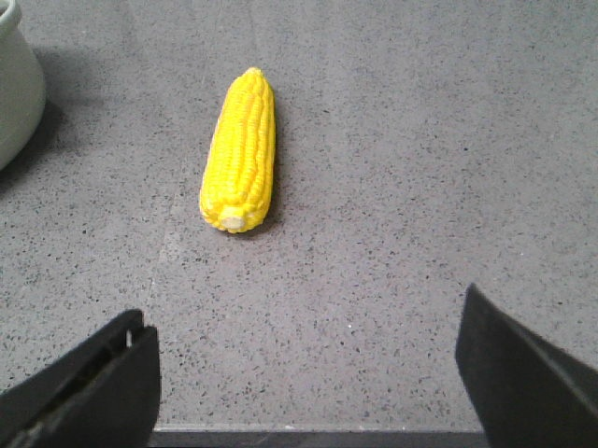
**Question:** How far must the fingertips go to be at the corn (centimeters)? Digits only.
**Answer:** 23.0

